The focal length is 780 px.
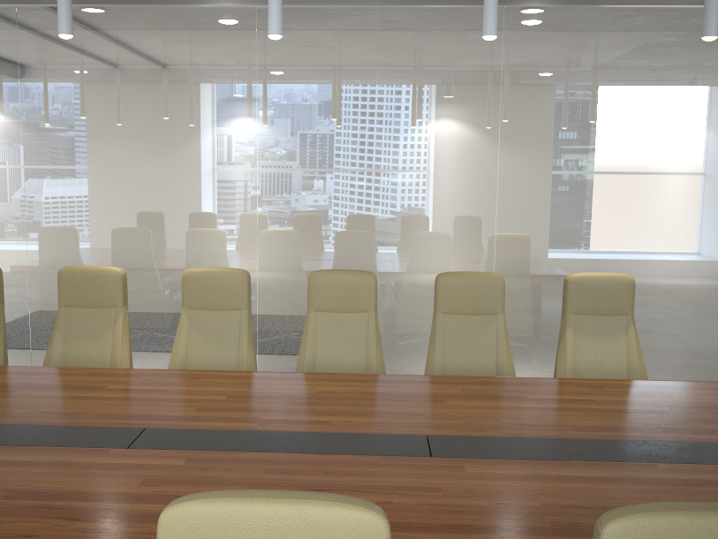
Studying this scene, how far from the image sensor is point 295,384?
13.5 feet

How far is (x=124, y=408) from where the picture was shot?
3.64 metres

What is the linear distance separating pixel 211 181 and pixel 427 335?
88.2 inches

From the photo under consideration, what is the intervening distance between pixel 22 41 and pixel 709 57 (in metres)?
5.60

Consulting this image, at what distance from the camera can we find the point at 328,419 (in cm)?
354

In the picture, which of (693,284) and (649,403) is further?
(693,284)

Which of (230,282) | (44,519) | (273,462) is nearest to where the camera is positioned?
(44,519)

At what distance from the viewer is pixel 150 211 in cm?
661

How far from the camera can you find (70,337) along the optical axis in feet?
16.0

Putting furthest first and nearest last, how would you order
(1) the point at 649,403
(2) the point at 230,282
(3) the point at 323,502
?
(2) the point at 230,282 → (1) the point at 649,403 → (3) the point at 323,502

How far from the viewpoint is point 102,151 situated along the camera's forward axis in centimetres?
656

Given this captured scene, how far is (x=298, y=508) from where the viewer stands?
142cm

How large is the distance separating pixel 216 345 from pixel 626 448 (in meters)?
2.58

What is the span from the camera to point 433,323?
490 cm

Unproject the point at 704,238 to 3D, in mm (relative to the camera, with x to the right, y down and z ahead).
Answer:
(2848, -257, 6555)

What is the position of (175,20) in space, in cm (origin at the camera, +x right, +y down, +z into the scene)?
(-151, -204, 642)

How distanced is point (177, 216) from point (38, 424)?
11.2 ft

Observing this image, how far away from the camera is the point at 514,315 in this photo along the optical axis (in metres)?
6.66

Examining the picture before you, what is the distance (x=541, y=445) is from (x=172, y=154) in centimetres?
437

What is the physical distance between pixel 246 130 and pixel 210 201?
673mm

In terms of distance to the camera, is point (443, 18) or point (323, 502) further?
point (443, 18)

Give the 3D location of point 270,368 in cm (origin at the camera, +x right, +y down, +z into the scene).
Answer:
(-77, 86, 675)
